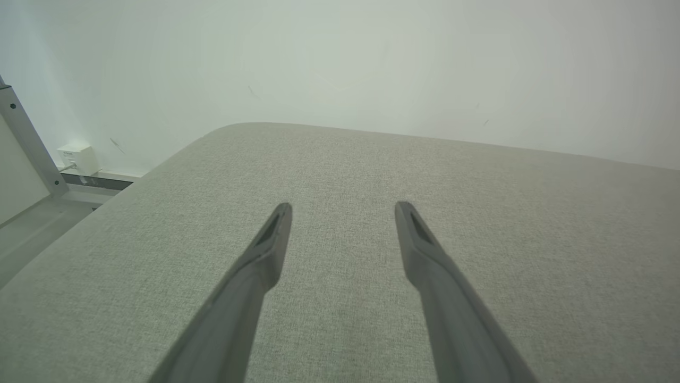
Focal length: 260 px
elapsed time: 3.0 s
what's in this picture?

a gripper's two grey fingers reach out over a plain grey fabric-like surface with a white wall behind it.

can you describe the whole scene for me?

two grey gripper fingers point forward over a wide, empty surface that looks covered in grey fabric. behind it is a white wall with a few faint marks. off to the left there's a small white box by the wall and part of a grey frame.

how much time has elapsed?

3.0 seconds have elapsed.

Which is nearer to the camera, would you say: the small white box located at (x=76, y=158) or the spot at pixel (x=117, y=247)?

The spot at pixel (x=117, y=247) is in front.

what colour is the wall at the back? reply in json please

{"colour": "white"}

